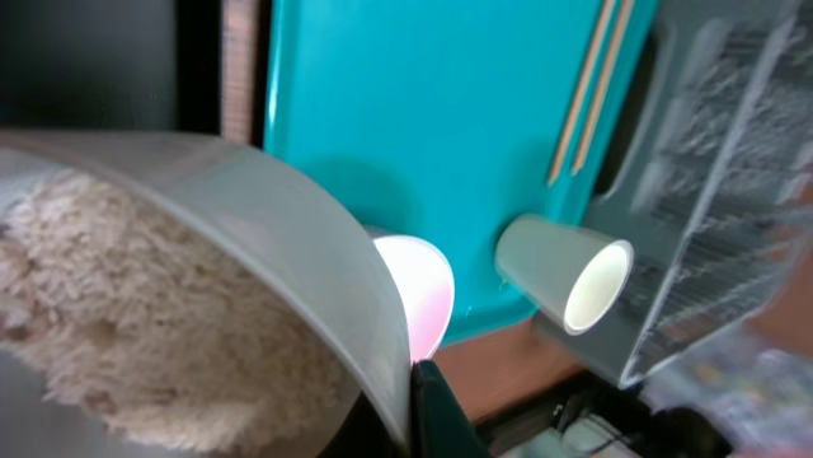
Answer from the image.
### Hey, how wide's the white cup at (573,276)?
70 mm or so.

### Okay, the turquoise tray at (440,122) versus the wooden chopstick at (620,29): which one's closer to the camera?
The nearer one is the turquoise tray.

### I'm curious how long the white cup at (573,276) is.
102 mm end to end.

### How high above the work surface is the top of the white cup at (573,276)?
It reaches 90 mm.

